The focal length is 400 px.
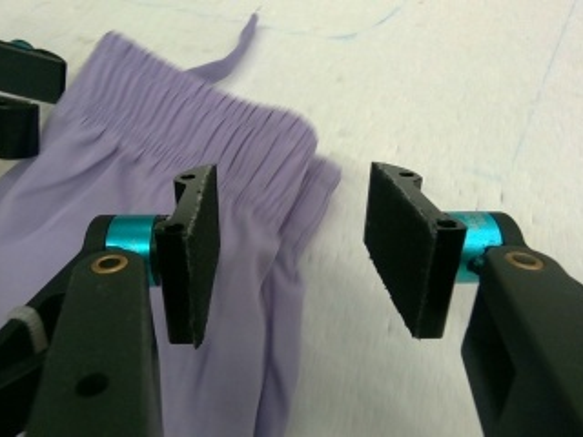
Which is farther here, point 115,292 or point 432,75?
point 432,75

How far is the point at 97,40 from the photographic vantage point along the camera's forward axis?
23.8cm

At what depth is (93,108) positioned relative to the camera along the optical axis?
19.4 cm

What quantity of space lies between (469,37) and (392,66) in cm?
3.7

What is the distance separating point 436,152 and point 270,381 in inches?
4.24

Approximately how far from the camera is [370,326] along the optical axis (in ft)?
0.446

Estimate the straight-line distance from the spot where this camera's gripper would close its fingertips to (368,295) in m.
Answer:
0.044

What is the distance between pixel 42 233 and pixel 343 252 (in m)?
0.135

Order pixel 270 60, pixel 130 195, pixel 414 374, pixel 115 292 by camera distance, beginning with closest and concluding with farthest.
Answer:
pixel 115 292, pixel 414 374, pixel 130 195, pixel 270 60

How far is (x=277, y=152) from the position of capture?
168 mm

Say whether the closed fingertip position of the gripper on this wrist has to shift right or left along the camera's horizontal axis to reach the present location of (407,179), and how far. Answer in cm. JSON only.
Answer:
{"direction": "right", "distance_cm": 2.5}

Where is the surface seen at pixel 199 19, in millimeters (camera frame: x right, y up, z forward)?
(-54, 118, 229)

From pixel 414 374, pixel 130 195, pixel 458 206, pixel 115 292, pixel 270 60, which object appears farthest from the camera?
pixel 270 60

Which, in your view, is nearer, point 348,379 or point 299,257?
point 348,379

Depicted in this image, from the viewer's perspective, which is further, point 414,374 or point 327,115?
point 327,115

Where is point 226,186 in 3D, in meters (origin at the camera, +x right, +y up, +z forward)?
(-0.028, 0.014, 0.167)

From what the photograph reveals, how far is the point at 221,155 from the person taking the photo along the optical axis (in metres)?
0.166

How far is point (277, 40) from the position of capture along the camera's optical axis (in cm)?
20.8

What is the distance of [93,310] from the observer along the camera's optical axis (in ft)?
0.192

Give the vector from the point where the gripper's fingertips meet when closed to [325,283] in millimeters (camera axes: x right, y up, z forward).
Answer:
(12, -17, 33)

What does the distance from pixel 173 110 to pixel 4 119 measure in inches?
2.66

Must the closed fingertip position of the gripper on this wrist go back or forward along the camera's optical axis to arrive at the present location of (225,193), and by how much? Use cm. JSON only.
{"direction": "forward", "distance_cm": 5.4}

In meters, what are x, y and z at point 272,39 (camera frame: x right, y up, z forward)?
(-0.010, 0.095, 0.209)

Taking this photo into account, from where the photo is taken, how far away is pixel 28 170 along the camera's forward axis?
0.189 m

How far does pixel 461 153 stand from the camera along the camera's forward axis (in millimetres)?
160

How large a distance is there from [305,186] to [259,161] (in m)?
0.023
